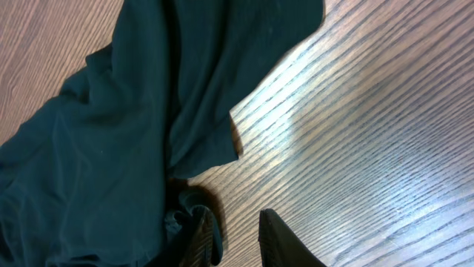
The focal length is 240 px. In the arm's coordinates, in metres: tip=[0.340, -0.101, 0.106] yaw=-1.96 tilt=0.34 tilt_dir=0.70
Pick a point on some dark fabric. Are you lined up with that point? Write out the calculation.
Dark fabric: at (130, 130)
Spot straight below the gripper: (277, 139)
Offset right in the picture ~ -0.138 m
Offset up in the picture ~ 0.000 m
Picture right, in the arm's axes = (cos(yaw), sin(yaw)) = (cos(-1.96), sin(-1.96)) = (-0.379, -0.925)
Picture up, in the arm's axes = (-sin(yaw), cos(yaw)) = (0.925, -0.379)
Move = offset right * picture right + offset up * picture up = -0.138 * (-0.379, -0.925) + 0.000 * (0.925, -0.379) = (0.052, 0.128) m
New position = tip + move = (0.340, -0.101) + (0.052, 0.128) = (0.392, 0.027) m
Length of the move = sqrt(0.052**2 + 0.128**2) = 0.138 m
Lined up (within 0.02 m)? 0.138 >= 0.02, so no
